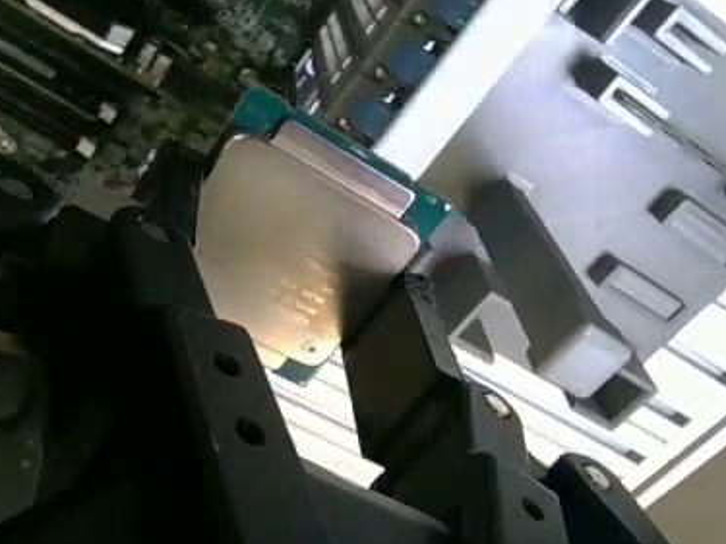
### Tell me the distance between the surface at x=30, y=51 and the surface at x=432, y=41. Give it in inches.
About 7.8 in apart.

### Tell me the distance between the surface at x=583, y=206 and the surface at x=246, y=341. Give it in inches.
About 14.4 in apart.

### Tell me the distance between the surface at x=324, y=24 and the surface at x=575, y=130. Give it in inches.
About 5.8 in apart.

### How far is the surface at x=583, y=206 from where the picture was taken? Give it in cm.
Its depth is about 43.1 cm.

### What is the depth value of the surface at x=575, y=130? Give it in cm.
The depth is 40.7 cm.

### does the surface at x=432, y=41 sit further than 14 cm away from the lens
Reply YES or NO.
YES.

